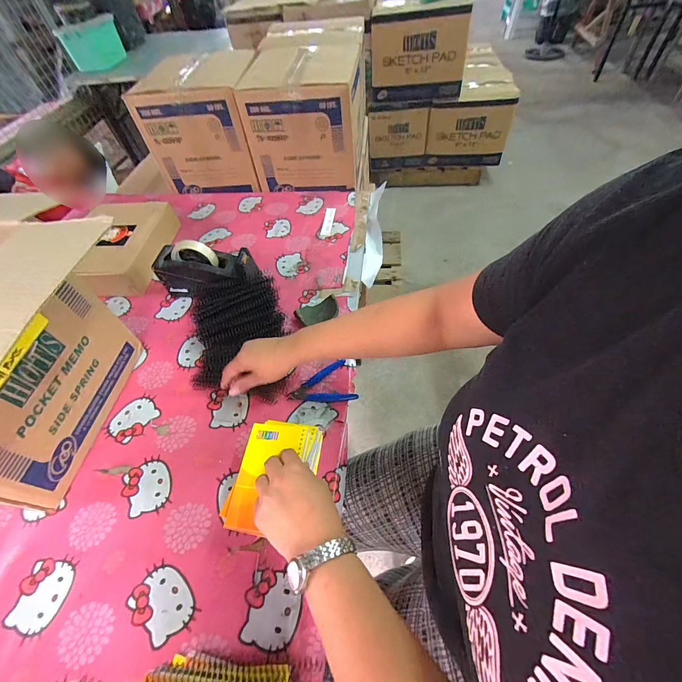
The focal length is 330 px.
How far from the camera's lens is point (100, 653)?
0.401 metres

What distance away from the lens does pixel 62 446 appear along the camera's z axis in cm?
50.1

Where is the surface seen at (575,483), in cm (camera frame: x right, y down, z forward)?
(13.9, 8.5, 19.6)

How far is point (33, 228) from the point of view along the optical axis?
16.51 inches

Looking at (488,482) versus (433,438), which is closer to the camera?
(488,482)

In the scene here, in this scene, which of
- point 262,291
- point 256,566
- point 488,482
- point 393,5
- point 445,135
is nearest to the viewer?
point 488,482

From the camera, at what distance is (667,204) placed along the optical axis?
0.181 meters

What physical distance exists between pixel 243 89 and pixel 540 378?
0.893 meters

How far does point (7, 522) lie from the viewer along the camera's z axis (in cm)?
49.6

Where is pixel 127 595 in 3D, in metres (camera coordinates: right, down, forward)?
(-0.282, 0.337, 0.434)

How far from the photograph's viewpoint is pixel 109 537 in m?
0.476

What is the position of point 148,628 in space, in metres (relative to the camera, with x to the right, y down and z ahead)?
(-0.242, 0.361, 0.413)

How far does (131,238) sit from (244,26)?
1.497 meters

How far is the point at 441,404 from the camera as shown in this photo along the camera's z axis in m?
1.302

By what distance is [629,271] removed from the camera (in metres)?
0.190

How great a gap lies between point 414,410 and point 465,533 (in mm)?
1083

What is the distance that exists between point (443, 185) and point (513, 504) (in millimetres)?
2277

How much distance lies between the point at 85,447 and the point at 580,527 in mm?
682

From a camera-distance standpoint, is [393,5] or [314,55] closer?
[314,55]

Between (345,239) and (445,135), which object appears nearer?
(345,239)

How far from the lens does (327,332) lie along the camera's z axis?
469 mm

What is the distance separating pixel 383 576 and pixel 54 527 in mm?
575

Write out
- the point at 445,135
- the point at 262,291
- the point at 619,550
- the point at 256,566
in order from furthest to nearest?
the point at 445,135
the point at 262,291
the point at 256,566
the point at 619,550
